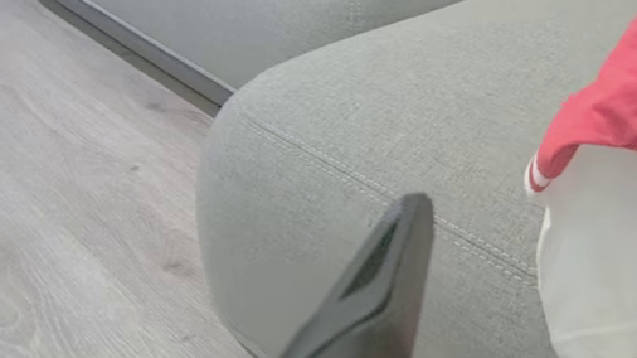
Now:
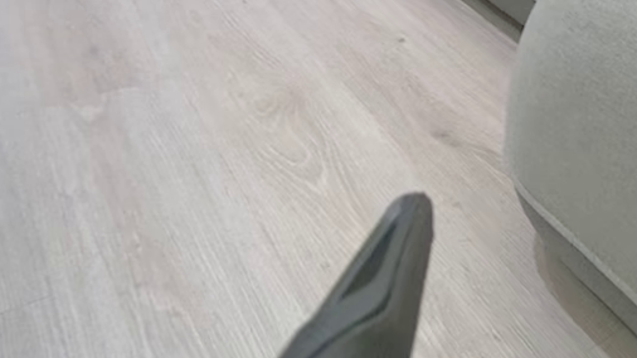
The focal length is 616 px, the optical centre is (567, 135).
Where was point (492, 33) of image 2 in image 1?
hidden
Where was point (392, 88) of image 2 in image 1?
[120, 225]
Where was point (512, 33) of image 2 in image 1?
hidden
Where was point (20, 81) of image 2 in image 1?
out of view
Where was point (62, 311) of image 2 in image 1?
out of view
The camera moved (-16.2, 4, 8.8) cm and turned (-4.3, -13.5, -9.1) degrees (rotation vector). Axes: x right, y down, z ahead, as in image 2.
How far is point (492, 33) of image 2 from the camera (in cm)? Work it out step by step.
Match in image 1: hidden, so can't triangulate
Depth by eye ~ 102.5 cm
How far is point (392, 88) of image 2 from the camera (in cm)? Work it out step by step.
Match in image 1: (120, 225)
Lens distortion: too large to triangulate
Depth by eye ~ 86.6 cm
